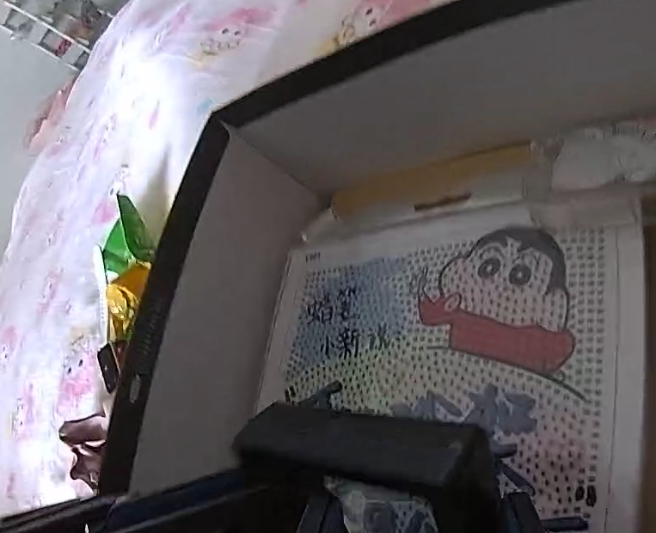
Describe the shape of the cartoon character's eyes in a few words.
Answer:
Round, like circles
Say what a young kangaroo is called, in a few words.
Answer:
It's called a joey
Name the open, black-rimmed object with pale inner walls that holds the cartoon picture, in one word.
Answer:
Box
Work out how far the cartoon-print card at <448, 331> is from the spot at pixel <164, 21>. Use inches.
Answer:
24.6 in
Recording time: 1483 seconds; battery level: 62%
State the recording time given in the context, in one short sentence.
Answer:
The recording time is 1483 seconds.
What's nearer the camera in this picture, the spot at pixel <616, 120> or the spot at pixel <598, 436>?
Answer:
The spot at pixel <598, 436>
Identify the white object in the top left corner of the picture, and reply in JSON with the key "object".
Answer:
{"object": "wire rack"}
